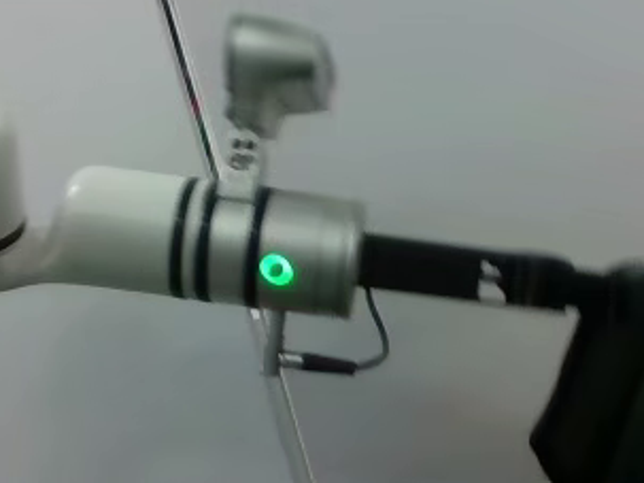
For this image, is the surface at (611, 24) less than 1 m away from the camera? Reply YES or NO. YES
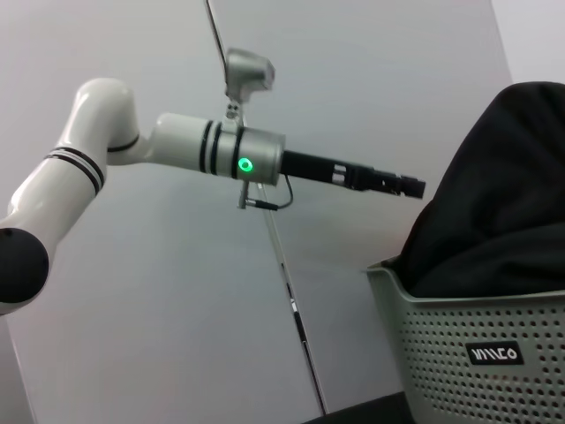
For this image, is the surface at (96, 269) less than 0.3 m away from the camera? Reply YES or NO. NO
